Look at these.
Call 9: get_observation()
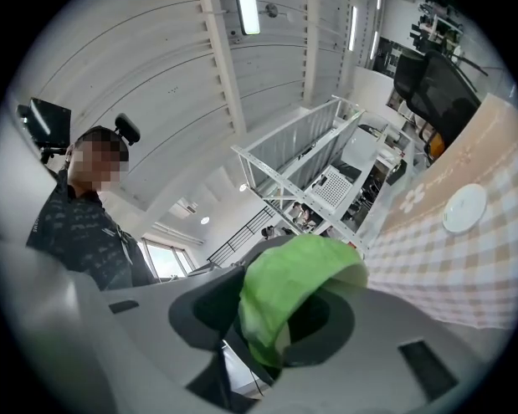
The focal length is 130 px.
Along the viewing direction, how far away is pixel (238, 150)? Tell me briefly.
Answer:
About 1.00m.
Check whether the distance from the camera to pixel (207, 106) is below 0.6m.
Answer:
No
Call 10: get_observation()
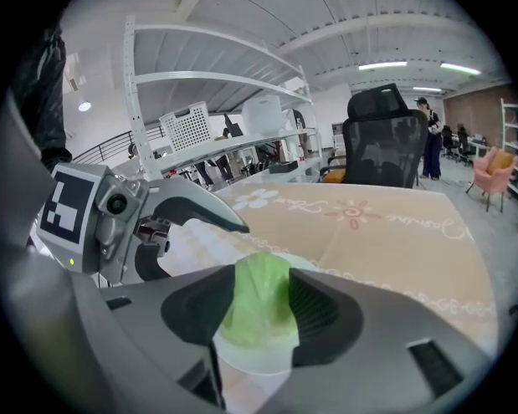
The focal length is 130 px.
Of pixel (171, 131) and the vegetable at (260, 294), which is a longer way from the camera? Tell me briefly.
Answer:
Pixel (171, 131) is further away.
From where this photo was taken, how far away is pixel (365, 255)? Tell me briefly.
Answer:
About 0.14m from the camera.
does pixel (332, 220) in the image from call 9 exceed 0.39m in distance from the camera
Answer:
Yes
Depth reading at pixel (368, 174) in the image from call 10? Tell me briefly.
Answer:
About 0.57m.
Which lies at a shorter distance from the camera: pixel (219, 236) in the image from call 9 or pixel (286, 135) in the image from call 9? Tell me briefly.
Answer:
Pixel (286, 135) in the image from call 9, I think.
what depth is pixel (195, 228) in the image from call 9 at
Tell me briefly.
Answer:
6.25m or so.
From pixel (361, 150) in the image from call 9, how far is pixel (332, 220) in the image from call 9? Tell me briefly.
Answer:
Approximately 0.73m.
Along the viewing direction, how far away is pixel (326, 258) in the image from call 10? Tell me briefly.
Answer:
Its depth is about 0.16m.
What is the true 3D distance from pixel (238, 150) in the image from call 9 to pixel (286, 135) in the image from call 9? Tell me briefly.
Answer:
Approximately 0.58m.
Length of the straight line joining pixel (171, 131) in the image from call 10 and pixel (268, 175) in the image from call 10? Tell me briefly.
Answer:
Best guess: 0.97m.
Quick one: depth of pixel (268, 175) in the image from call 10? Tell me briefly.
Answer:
1.32m from the camera.
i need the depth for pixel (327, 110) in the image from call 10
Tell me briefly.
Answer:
Roughly 3.83m.
